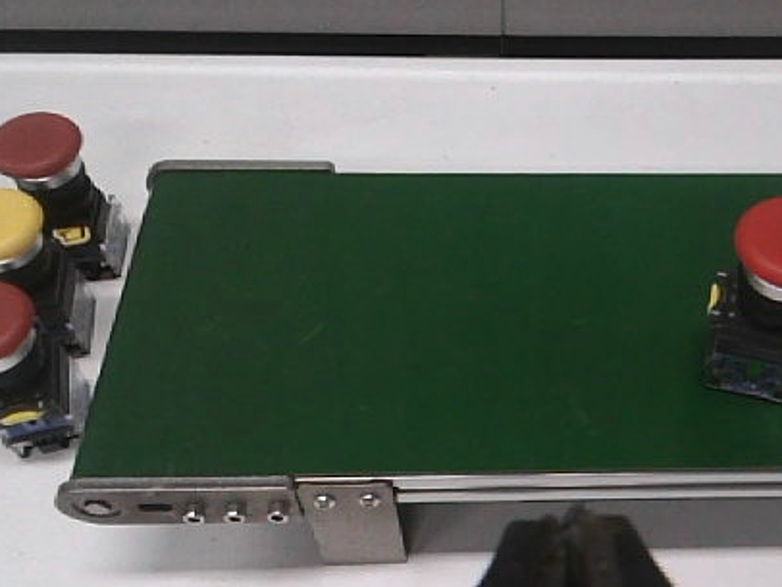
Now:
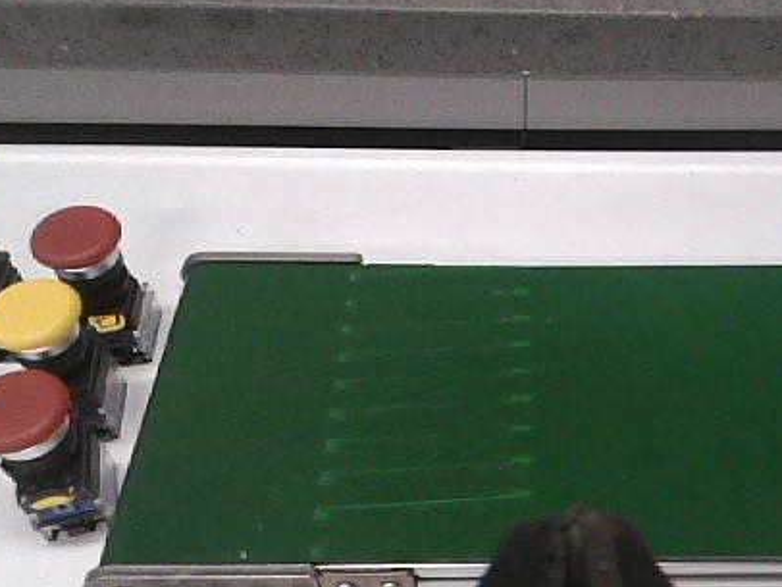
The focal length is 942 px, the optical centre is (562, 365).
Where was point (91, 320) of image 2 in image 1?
[55, 232]
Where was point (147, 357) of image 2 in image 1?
[115, 271]
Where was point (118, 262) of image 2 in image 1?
[80, 172]
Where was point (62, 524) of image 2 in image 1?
[34, 440]
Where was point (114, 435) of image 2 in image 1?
[84, 352]
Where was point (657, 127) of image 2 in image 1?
[640, 33]
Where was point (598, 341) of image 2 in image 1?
[579, 251]
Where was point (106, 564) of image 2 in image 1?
[78, 478]
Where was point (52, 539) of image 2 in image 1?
[25, 456]
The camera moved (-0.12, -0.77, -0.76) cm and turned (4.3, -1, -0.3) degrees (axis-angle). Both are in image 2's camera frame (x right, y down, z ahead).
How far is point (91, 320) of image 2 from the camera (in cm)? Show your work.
In image 1: (55, 232)
Lens distortion: small
With the camera's turn undone = (55, 232) rotated by (-4.3, 1, 0.3) degrees = (80, 302)
Disparity in y = 302 − 320 = -18 px
Pixels from centre = 302 − 365 = -63 px
Depth = (focal length × move down − pixels from centre × move ahead) ÷ disparity = (942 × (-0.77) − (-63) × (-0.76)) ÷ (-18) = (-725.34 − 47.88) ÷ (-18) = -773.22 ÷ (-18) = 43.0 cm
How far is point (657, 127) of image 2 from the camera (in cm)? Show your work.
In image 1: (640, 33)
Lens distortion: small
With the camera's turn undone = (640, 33) rotated by (-4.3, 1, 0.3) degrees = (656, 111)
Disparity in y = 111 − 127 = -16 px
Pixels from centre = 111 − 365 = -254 px
Depth = (focal length × move down − pixels from centre × move ahead) ÷ disparity = (942 × (-0.77) − (-254) × (-0.76)) ÷ (-16) = (-725.34 − 193.04) ÷ (-16) = -918.38 ÷ (-16) = 57.4 cm
